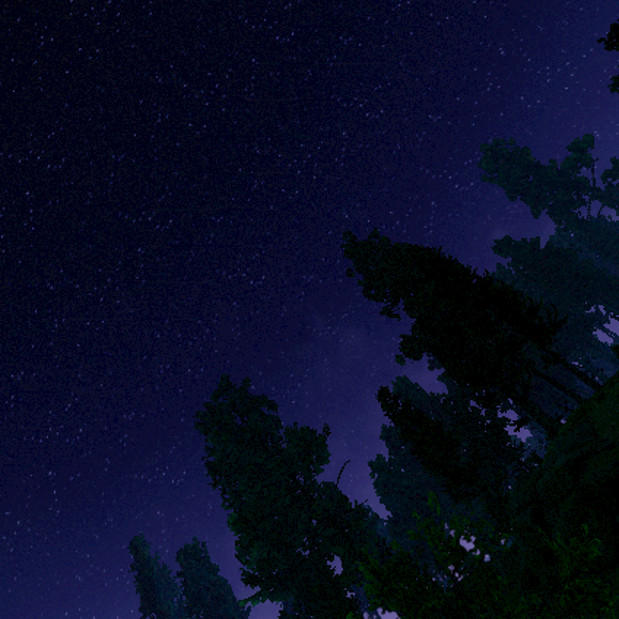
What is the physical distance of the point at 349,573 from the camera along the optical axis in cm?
7603

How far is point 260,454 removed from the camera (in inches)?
3095

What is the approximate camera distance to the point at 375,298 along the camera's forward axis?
64733 mm

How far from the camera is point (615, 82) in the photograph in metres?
73.3

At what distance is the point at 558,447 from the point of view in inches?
1085

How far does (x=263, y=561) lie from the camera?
78.5 m

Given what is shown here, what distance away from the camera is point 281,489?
81641 millimetres
